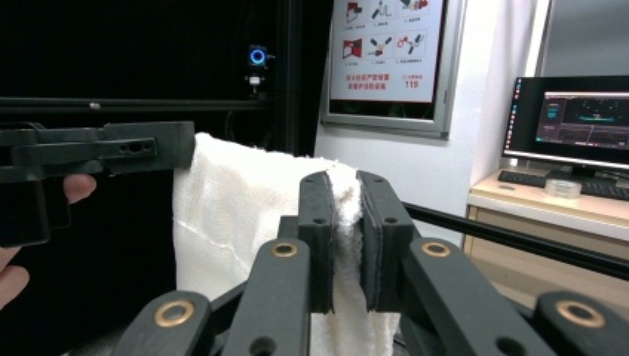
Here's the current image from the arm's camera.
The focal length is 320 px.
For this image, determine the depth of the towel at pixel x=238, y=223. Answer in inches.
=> around 6.3 inches
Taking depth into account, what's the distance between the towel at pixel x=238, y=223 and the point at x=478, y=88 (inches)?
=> around 47.4 inches
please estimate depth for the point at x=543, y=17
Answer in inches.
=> around 57.5 inches
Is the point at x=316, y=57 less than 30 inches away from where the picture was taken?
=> no
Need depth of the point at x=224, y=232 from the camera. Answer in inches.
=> around 6.5 inches
